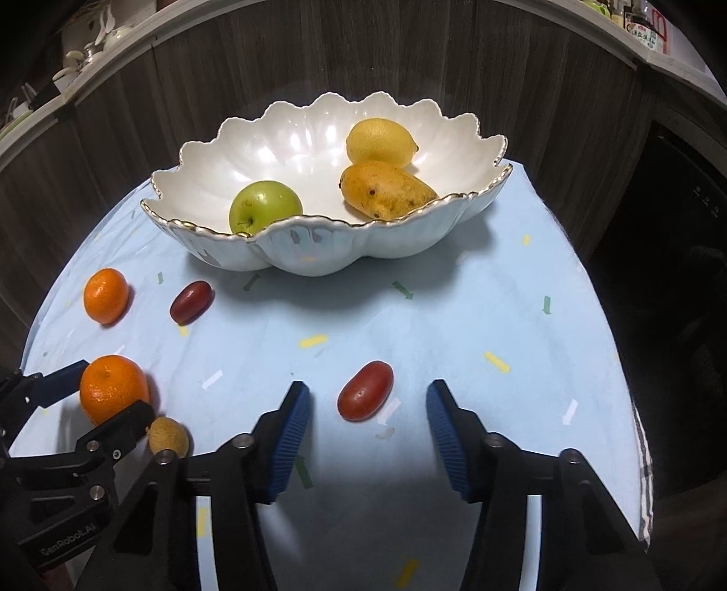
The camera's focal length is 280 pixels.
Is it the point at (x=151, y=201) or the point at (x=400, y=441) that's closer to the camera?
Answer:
the point at (x=400, y=441)
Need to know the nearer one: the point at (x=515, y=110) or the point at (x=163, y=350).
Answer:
the point at (x=163, y=350)
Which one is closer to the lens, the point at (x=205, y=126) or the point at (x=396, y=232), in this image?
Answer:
the point at (x=396, y=232)
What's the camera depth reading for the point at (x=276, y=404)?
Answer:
5.0 in
